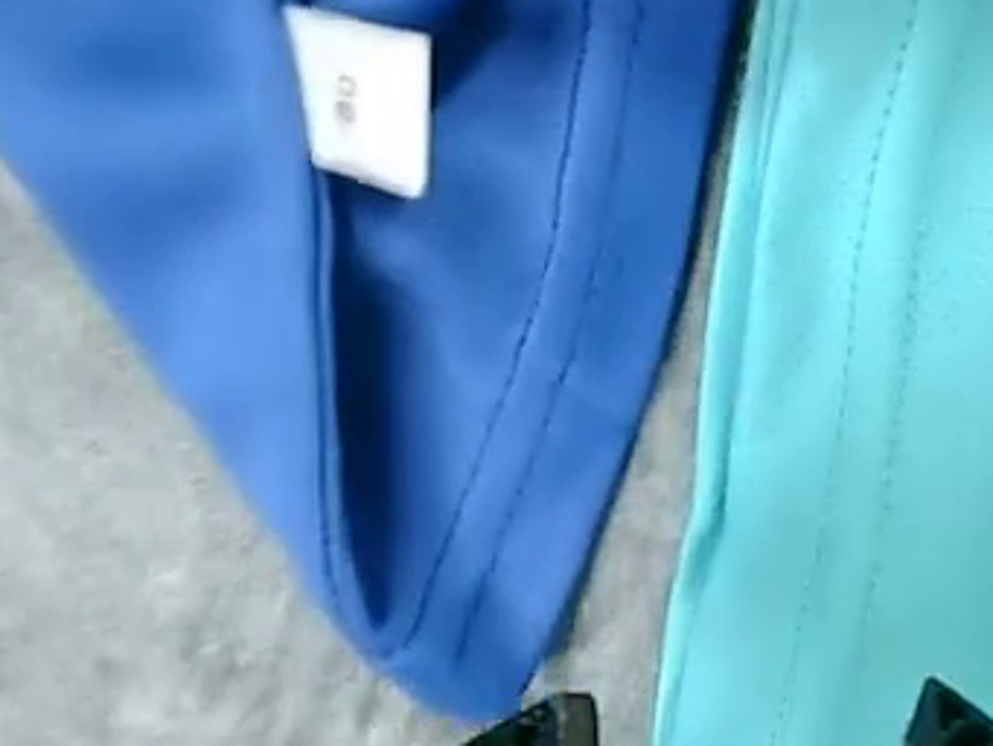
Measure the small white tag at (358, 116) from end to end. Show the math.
Physical size ≈ 1.5 cm
Endpoints: (358, 21), (358, 182)
Apparent size = 182 − 21 = 161 px
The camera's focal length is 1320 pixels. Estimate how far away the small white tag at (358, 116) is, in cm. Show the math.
Depth = focal length × physical size ÷ apparent size = 1320 × 1.5 ÷ 161 = 12.3 cm
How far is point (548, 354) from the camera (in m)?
0.150
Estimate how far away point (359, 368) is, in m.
0.147
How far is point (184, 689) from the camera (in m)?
0.167
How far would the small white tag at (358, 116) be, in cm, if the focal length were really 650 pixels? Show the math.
Depth = focal length × physical size ÷ apparent size = 650 × 1.5 ÷ 161 = 6.1 cm
